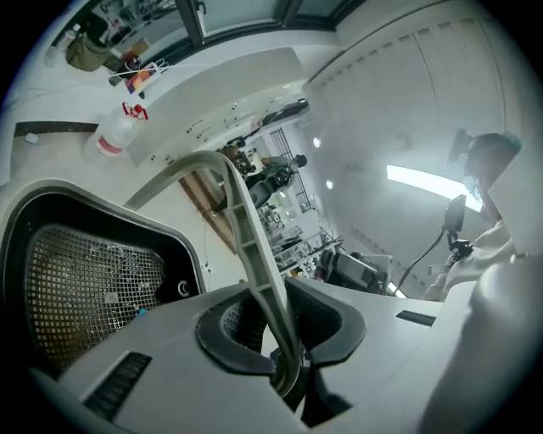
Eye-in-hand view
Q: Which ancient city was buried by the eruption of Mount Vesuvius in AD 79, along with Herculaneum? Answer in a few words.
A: Pompeii
Q: Could you check if the spot at pixel (176, 124) is closer to the camera than 0.6 m?
A: nope
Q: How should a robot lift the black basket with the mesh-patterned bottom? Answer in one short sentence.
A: Grip its curved handle firmly and lift slowly, keeping the basket level.
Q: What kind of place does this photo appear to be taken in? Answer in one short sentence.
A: It is an indoor room with white walls, bright ceiling lights and equipment in the background.
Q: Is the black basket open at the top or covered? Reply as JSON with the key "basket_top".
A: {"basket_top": "open"}
